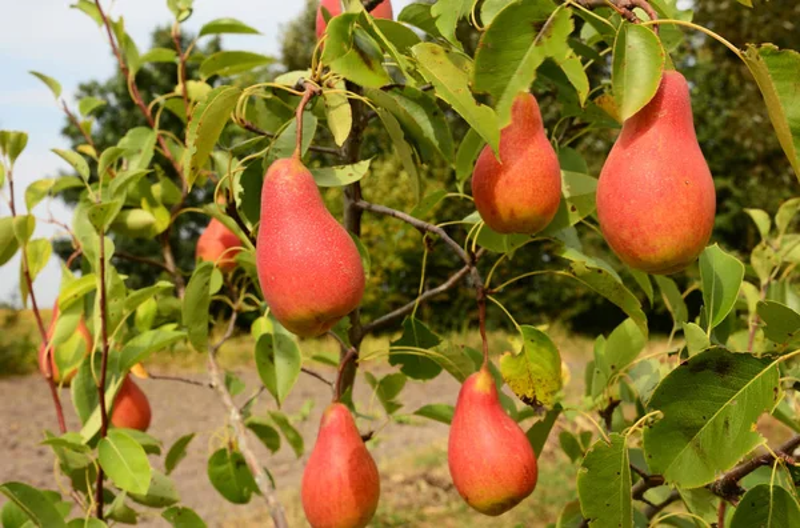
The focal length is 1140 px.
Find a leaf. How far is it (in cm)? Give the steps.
Position in the image: (708, 415)
Opposite edges: (660, 472), (756, 358)
Size in the image = √((756 − 660)² + (472 − 358)²) = 149 px
Physical size ≈ 7.9 cm
Depth = focal length × physical size / size in the image = 1140 × 7.9 / 149 = 60.4 cm
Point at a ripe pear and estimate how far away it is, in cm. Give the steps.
Position in the image: (659, 186)
Opposite edges: (651, 271), (667, 74)
Size in the image = √((667 − 651)² + (271 − 74)²) = 198 px
Physical size ≈ 10.3 cm
Depth = focal length × physical size / size in the image = 1140 × 10.3 / 198 = 59.3 cm
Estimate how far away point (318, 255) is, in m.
0.633
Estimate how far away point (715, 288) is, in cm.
74.3
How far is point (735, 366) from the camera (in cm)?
60.5
